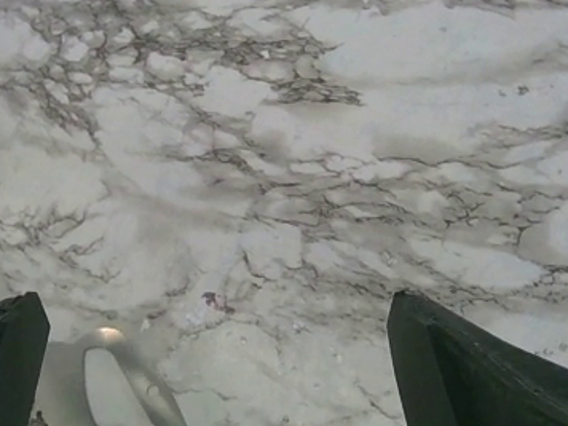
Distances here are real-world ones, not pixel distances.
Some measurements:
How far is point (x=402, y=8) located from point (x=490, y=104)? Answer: The segment joining point (x=402, y=8) and point (x=490, y=104) has a length of 106 millimeters.
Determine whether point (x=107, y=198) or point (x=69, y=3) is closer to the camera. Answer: Of point (x=107, y=198) and point (x=69, y=3), the one in front from the camera's view is point (x=107, y=198).
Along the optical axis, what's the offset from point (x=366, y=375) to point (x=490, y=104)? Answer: Point (x=490, y=104) is more remote from the camera than point (x=366, y=375) by 62 millimeters.
